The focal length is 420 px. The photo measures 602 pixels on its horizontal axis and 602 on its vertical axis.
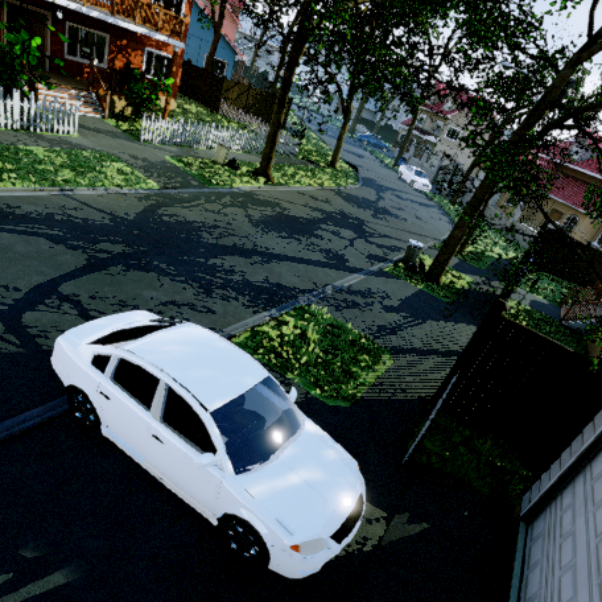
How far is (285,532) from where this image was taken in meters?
4.32

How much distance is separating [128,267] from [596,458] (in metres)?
9.37

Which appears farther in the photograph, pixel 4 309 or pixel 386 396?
pixel 386 396

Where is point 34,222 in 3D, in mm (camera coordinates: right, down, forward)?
(-5989, -1734, 10202)

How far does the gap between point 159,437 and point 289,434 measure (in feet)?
5.12

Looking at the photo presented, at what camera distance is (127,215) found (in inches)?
479

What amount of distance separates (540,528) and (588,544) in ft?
4.65

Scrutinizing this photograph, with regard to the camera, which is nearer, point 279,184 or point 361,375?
point 361,375

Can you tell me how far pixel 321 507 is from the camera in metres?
4.64

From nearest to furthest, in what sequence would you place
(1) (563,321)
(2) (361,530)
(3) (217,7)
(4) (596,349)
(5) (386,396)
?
(2) (361,530) < (5) (386,396) < (4) (596,349) < (1) (563,321) < (3) (217,7)

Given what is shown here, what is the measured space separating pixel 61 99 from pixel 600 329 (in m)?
20.4

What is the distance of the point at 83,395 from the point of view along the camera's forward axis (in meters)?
5.55

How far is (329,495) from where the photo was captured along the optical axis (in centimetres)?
479

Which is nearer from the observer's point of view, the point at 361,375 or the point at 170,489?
the point at 170,489

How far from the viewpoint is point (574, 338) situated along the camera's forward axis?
15.4 m

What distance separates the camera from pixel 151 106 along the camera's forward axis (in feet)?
72.7

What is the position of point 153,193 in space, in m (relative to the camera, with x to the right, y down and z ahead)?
(-4.73, -3.44, 14.41)

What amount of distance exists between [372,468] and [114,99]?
2059 cm

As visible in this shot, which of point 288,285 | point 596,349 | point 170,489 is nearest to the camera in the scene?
point 170,489

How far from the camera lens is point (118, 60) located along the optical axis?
71.9 ft

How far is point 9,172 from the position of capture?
38.8ft

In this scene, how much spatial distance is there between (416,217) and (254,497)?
24069 mm

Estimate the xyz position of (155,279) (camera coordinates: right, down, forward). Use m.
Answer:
(-3.21, -0.44, 9.74)
